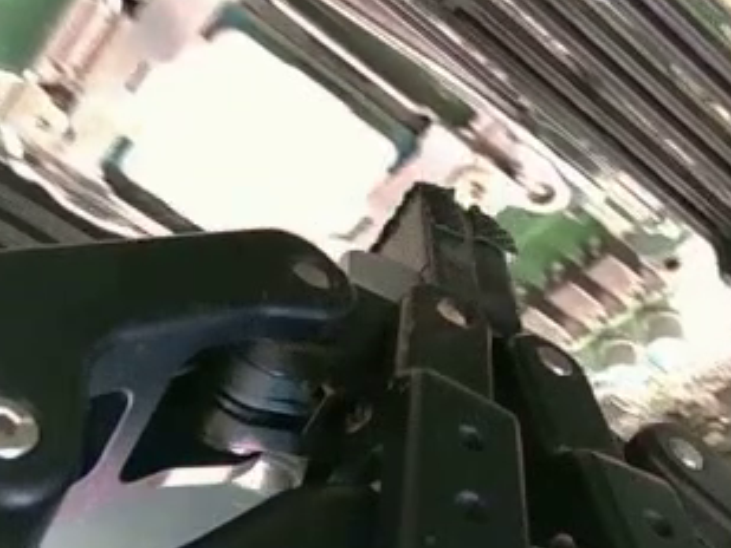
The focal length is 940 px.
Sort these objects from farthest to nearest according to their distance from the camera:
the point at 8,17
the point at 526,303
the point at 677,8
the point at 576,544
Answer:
the point at 526,303
the point at 8,17
the point at 677,8
the point at 576,544

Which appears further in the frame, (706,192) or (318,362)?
(706,192)

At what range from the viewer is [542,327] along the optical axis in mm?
199

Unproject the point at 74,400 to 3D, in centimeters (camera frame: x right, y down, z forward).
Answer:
(-2.4, 1.0, 7.7)

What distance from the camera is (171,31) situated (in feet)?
0.526

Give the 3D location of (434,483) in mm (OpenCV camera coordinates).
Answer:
(6, 18, 82)

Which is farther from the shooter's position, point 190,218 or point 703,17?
point 190,218

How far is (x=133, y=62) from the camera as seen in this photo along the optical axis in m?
0.166

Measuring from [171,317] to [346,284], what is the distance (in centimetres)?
2.7

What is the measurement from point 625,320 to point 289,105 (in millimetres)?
87

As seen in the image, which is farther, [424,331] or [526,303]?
[526,303]

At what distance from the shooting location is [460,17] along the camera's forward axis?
156mm

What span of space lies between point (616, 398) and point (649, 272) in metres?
0.040

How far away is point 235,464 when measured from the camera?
0.106 meters

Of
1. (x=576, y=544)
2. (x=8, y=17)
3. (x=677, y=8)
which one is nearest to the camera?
(x=576, y=544)

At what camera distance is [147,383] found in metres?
0.094

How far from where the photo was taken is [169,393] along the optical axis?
10.6 cm

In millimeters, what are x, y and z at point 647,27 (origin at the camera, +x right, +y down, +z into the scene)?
(46, -40, 152)

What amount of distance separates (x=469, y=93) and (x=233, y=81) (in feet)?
0.136

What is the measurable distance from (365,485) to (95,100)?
11.1 centimetres

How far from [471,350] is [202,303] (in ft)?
0.116

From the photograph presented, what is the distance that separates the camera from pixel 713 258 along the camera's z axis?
0.186 meters

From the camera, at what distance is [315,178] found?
177 millimetres
